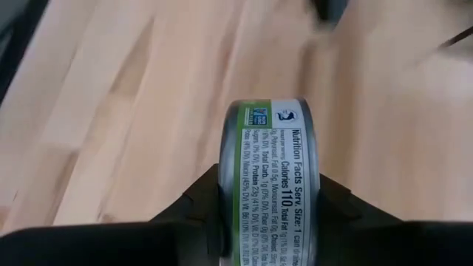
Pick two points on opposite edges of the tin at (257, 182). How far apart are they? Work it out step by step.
Physical size ≈ 3.3 cm
Endpoints: (219, 182), (318, 182)
Size in the image = 318 − 219 = 99 px
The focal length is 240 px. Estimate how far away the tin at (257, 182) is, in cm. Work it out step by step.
Depth = focal length × physical size / size in the image = 240 × 3.3 / 99 = 8.0 cm
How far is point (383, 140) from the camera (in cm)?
30.0
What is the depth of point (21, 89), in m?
0.262
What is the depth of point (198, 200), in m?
0.070
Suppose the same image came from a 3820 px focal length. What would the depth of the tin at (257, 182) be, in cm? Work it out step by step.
Depth = focal length × physical size / size in the image = 3820 × 3.3 / 99 = 127.3 cm
